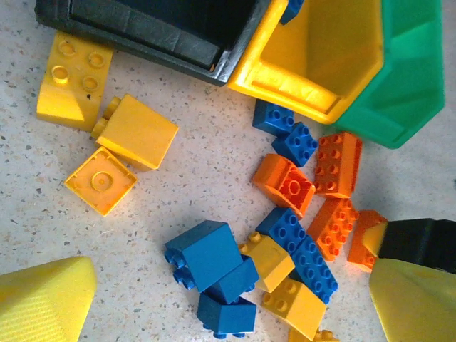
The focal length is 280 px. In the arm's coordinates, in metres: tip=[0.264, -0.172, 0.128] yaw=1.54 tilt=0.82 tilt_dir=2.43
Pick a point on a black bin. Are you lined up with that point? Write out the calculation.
Black bin: at (142, 28)
Where the gripper would land, going straight down: (136, 238)
Error right in the image ≈ -0.014 m (measured in the arm's xy plane; from this camera angle, the point appears right of the landing spot)
Error up in the image ≈ 0.130 m
Image right, in the arm's axes = (cos(yaw), sin(yaw)) = (cos(1.54), sin(1.54)) = (0.031, 1.000)
Image up, in the arm's axes = (-sin(yaw), cos(yaw)) = (-1.000, 0.031)
Move = error right × image right + error up × image up = -0.014 × (0.031, 1.000) + 0.130 × (-1.000, 0.031) = (-0.130, -0.010) m
New position = tip + move = (0.264, -0.172) + (-0.130, -0.010) = (0.134, -0.182) m
Distance to move = √((-0.130)² + (-0.010)²) = 0.130 m
Lined up (within 0.02 m)? 0.130 ≥ 0.02, so no
